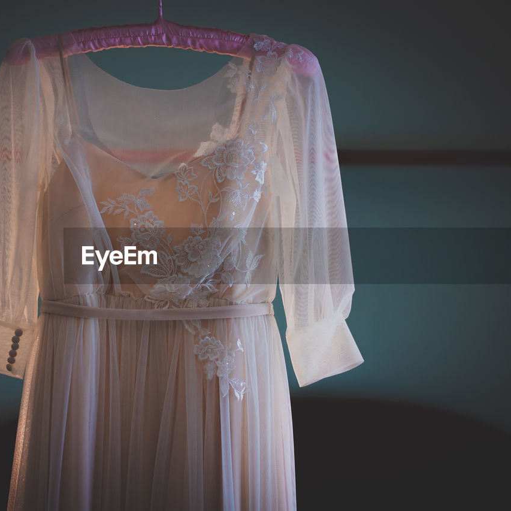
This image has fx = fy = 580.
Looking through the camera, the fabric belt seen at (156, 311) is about 84 centimeters away.
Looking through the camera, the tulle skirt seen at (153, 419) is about 85 centimeters away.
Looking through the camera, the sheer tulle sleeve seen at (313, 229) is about 89 centimeters away.
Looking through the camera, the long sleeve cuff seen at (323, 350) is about 89 centimeters away.
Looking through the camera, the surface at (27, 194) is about 85 centimeters away.
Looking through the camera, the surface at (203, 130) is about 88 centimeters away.
